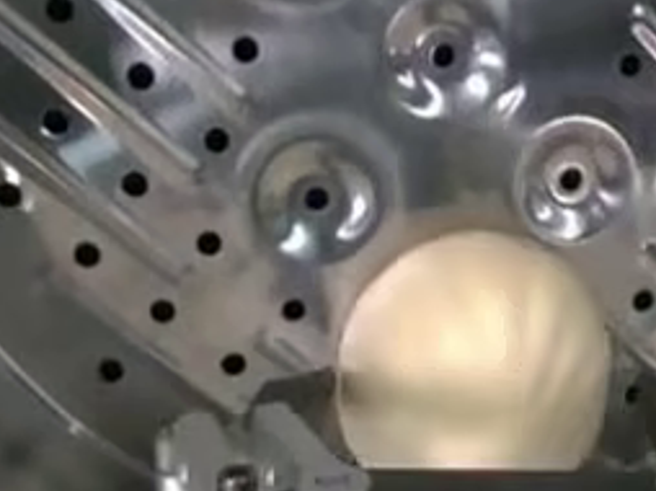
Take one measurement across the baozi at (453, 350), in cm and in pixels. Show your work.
True size ≈ 7.7 cm
Opposite edges: (340, 348), (611, 353)
Size in pixels = sqrt((611 - 340)^2 + (353 - 348)^2) = 271 px
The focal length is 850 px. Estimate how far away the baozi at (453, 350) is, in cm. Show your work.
Depth = focal length * true size / size in pixels = 850 * 7.7 / 271 = 24.2 cm
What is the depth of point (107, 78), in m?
0.209
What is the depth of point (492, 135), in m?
0.229
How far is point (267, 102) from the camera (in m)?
0.217
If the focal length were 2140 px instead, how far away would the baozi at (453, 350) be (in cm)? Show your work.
Depth = focal length * true size / size in pixels = 2140 * 7.7 / 271 = 60.8 cm
